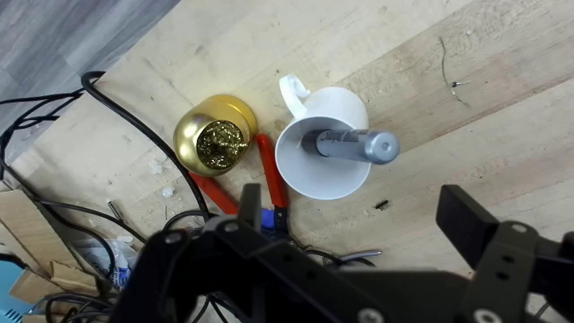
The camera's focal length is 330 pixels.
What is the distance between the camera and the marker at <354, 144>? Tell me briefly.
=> Roughly 19.9 centimeters.
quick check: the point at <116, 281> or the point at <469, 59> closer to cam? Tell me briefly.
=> The point at <469, 59> is closer.
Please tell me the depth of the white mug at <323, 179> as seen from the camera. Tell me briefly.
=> The camera is 26.4 centimeters from the white mug at <323, 179>.
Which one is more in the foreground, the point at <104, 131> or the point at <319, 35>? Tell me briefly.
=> The point at <319, 35> is closer to the camera.
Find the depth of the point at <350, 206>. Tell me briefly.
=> The point at <350, 206> sits about 36.9 centimeters away.
